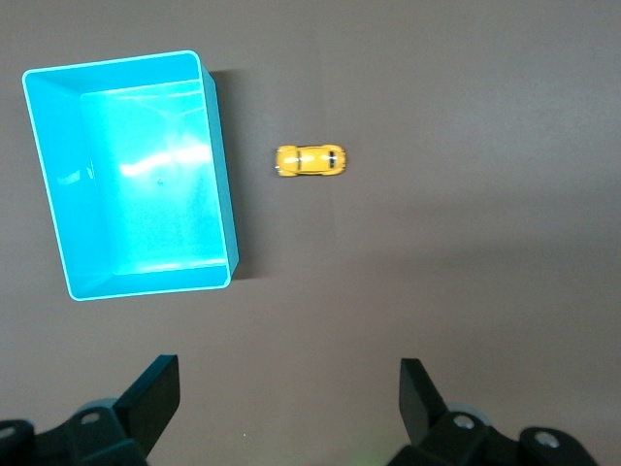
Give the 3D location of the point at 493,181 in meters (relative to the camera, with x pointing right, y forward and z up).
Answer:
(0.289, 0.600, 0.090)

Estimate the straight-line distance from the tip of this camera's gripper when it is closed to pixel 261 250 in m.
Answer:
0.472

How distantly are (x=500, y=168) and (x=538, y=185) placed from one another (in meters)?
0.069

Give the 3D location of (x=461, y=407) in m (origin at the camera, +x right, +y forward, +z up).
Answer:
(0.265, 0.669, -0.305)

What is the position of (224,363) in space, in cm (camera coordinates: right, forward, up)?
(-15.7, 66.4, -22.4)

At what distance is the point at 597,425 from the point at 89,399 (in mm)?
919

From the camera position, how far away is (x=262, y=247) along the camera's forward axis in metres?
0.627

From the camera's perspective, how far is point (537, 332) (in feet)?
2.106

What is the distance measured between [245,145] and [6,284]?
48.4 centimetres

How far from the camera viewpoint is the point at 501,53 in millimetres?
568

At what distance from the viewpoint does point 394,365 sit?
25.91 inches

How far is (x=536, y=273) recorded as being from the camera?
62.5cm

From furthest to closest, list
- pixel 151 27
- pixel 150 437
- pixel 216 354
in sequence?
pixel 216 354 > pixel 151 27 > pixel 150 437

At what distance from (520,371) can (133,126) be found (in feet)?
2.534

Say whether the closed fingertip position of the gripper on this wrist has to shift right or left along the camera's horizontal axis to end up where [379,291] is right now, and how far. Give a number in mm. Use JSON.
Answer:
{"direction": "right", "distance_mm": 122}

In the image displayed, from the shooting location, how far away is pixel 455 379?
66.0cm

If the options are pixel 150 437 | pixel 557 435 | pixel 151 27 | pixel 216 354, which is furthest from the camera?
pixel 216 354

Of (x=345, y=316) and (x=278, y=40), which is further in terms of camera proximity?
(x=345, y=316)

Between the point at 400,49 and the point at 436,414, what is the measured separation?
57.6 cm

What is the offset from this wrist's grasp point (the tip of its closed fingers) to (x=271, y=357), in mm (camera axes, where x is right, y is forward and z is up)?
(-64, 496, -150)

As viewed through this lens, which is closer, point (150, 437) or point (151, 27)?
point (150, 437)

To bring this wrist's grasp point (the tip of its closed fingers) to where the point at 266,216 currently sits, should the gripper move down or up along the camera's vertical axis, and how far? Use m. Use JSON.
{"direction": "up", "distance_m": 0.095}

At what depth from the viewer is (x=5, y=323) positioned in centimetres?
66.0

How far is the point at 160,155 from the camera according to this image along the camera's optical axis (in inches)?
23.77

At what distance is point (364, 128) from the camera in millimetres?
591

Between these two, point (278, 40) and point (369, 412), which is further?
point (369, 412)

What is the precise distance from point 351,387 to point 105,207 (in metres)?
0.523
